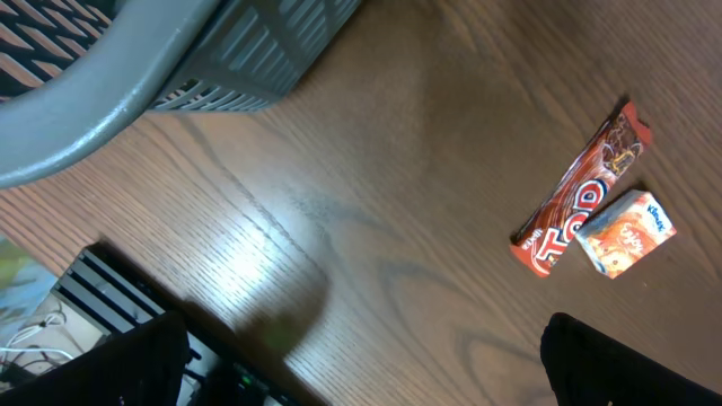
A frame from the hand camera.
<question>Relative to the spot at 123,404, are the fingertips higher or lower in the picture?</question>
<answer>higher</answer>
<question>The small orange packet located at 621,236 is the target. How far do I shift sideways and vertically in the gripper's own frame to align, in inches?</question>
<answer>right: 9.3 inches; down: 4.0 inches</answer>
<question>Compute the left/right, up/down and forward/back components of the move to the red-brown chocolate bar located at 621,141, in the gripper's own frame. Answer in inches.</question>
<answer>right: 9.4 inches; down: 0.9 inches; forward: 10.1 inches</answer>
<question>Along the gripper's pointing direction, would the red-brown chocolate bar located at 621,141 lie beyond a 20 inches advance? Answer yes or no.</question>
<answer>no</answer>
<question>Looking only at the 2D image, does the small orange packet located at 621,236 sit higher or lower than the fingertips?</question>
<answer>higher</answer>
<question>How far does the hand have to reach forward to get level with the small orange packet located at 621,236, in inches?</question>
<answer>roughly 8.5 inches</answer>
